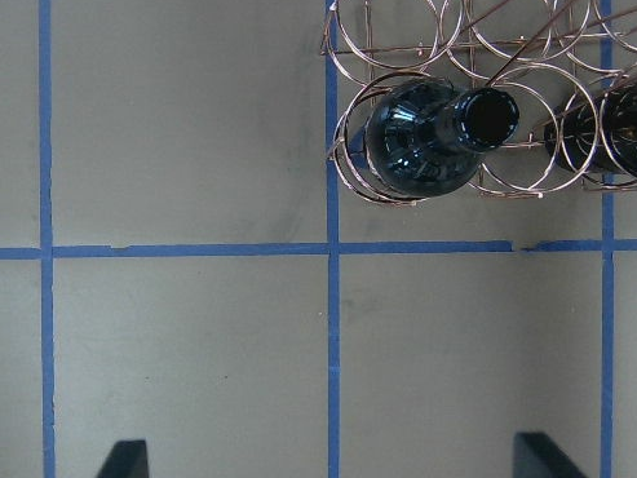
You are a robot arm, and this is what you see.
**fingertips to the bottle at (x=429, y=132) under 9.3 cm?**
nope

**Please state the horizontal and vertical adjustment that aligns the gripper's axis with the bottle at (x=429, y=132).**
6.5 cm to the right and 9.6 cm up

